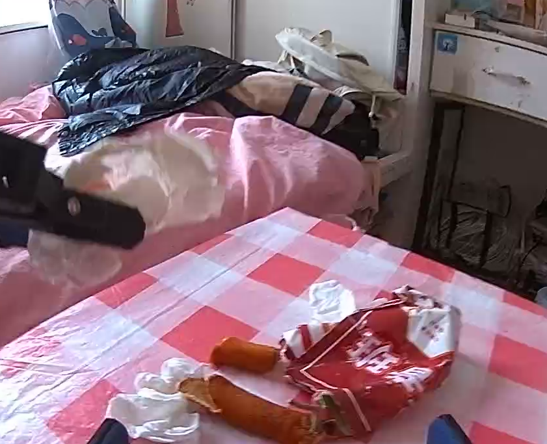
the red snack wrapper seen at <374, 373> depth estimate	0.238 m
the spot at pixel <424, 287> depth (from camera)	0.360 m
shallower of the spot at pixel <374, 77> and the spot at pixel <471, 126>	the spot at pixel <374, 77>
